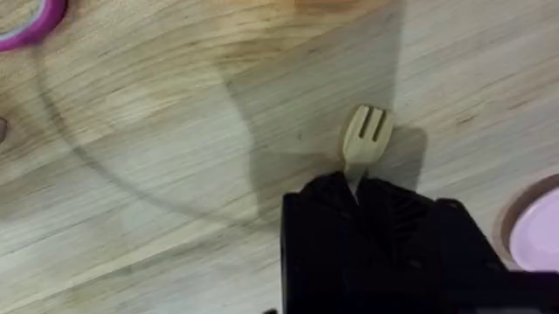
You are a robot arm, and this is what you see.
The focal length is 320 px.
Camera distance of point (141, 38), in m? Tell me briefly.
Relative to the camera, point (141, 38) sits at a depth of 0.170 m.
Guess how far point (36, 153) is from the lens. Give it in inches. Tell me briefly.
The distance between the lens and point (36, 153) is 7.8 in.
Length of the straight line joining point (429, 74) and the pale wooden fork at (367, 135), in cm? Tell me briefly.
A string stretched from point (429, 74) to the pale wooden fork at (367, 135) would measure 4.9 cm.
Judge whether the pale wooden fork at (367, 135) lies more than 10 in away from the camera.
no
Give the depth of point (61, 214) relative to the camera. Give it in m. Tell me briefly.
Measured from the camera, point (61, 214) is 0.217 m away.
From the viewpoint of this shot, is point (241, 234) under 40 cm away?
yes
